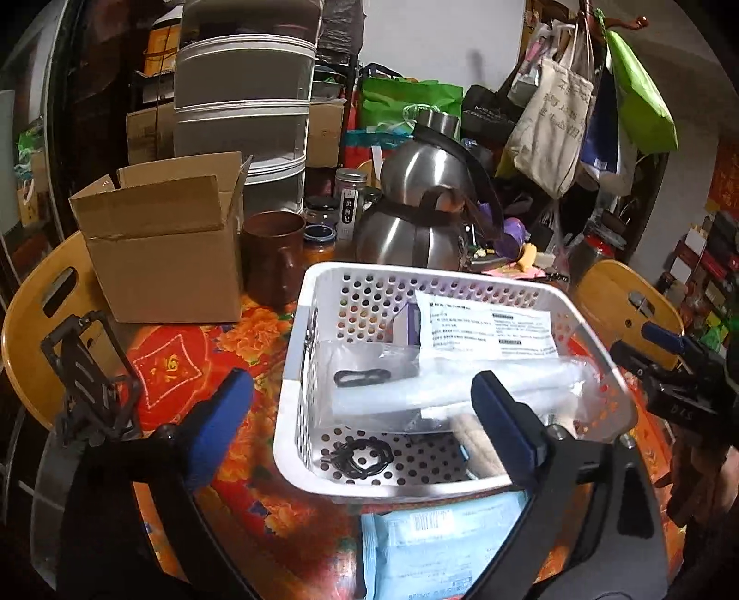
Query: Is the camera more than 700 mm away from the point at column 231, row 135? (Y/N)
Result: N
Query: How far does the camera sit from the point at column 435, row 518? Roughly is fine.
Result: 165 mm
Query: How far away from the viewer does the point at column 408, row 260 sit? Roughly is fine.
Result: 338 mm
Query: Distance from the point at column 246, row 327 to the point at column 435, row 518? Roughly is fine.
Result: 307 mm
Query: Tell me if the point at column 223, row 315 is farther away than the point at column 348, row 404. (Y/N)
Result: Y
